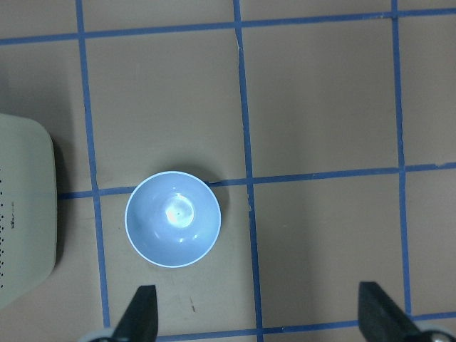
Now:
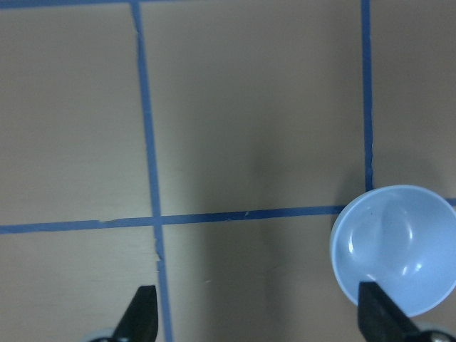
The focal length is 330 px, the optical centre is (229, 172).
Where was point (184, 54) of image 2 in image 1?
[270, 63]
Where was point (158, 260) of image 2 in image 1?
[250, 210]
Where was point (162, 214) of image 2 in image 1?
[253, 176]
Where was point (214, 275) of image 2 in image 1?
[291, 221]
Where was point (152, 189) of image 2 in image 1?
[247, 158]
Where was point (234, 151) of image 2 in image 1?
[305, 130]
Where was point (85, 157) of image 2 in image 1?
[200, 135]
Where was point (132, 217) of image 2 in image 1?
[232, 178]
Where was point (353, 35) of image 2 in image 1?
[387, 49]
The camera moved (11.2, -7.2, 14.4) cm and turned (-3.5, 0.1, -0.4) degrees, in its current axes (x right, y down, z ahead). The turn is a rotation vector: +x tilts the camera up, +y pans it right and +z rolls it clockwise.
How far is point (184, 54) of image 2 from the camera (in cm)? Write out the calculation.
Same point in image 1: (270, 63)
Lens distortion: small
With the camera's turn undone = (270, 63) rotated by (3.5, -0.1, 0.4) degrees = (271, 40)
Shift in x = 271 - 184 = 87 px
Pixels from centre = 271 - 229 = 42 px
Depth = (focal length * move right - pixels from centre * move ahead) / shift = (330 * 11.2 - 42 * 14.4) / 87 = (3696 - 604.8) / 87 = 3091.2 / 87 = 35.5 cm
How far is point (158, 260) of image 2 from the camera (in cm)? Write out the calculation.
Same point in image 1: (250, 210)
Lens distortion: small
With the camera's turn undone = (250, 210) rotated by (3.5, -0.1, 0.4) degrees = (249, 190)
Shift in x = 249 - 158 = 91 px
Pixels from centre = 249 - 229 = 20 px
Depth = (focal length * move right - pixels from centre * move ahead) / shift = (330 * 11.2 - 20 * 14.4) / 91 = (3696 - 288) / 91 = 3408 / 91 = 37.5 cm
